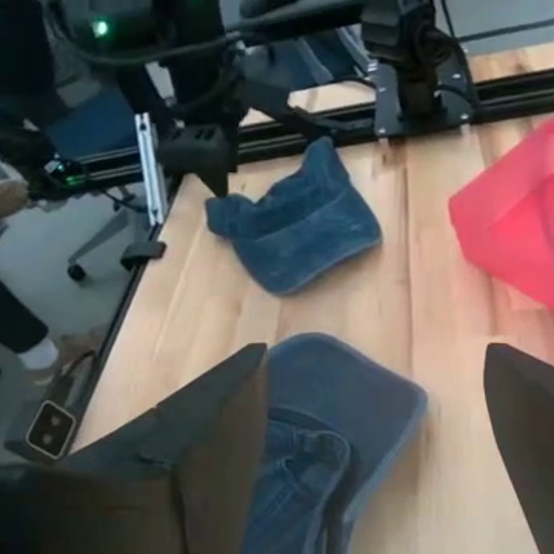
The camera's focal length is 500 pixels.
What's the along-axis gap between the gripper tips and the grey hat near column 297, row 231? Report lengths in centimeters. ~43.6 centimeters
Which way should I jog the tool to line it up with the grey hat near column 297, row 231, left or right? left
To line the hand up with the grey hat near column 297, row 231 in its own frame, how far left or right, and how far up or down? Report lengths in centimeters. left by 5.0 centimeters, down by 8.6 centimeters
